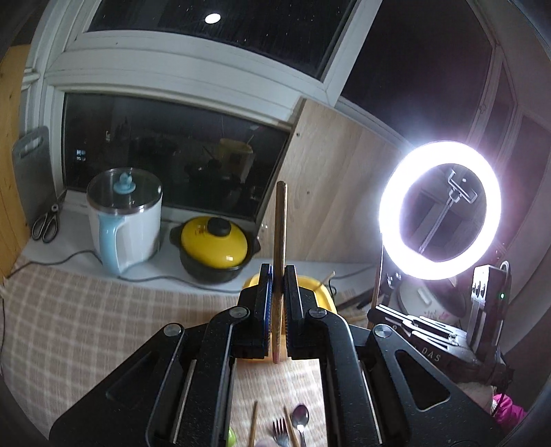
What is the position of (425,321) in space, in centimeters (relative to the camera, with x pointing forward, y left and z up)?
(18.4, -17.8, -12.4)

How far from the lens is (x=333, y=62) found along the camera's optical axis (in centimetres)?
37.6

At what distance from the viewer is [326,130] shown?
0.445 meters

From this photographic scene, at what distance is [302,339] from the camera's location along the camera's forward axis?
70 millimetres

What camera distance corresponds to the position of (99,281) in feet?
0.978

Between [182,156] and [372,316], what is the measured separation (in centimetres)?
51.5

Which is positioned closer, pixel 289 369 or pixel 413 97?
pixel 289 369

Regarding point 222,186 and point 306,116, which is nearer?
point 306,116

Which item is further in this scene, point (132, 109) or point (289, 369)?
point (132, 109)

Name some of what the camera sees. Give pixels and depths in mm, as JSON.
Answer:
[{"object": "yellow bucket", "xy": [322, 287], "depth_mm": 346}, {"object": "yellow-lidded pot", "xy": [217, 241], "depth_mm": 405}, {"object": "wooden chopstick", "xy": [280, 227], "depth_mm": 119}]

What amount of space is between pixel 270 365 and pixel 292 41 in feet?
2.169

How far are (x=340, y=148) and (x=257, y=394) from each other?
0.544 m

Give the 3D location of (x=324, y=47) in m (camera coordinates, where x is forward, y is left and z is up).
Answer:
(0.367, -0.113, 0.397)

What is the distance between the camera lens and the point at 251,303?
0.294 ft

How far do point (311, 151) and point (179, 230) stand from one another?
13.17 inches

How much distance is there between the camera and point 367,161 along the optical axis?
1.710ft

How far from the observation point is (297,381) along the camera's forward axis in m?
0.306

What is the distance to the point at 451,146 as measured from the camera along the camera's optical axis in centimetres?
23.5
